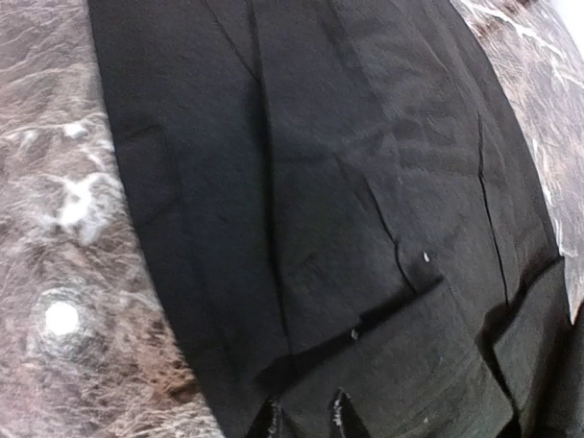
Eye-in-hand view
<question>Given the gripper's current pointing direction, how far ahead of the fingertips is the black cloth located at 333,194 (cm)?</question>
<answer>~6.3 cm</answer>
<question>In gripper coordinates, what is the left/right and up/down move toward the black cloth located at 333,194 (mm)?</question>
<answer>11 mm to the right / 47 mm up</answer>
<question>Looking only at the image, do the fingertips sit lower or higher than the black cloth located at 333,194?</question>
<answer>lower</answer>
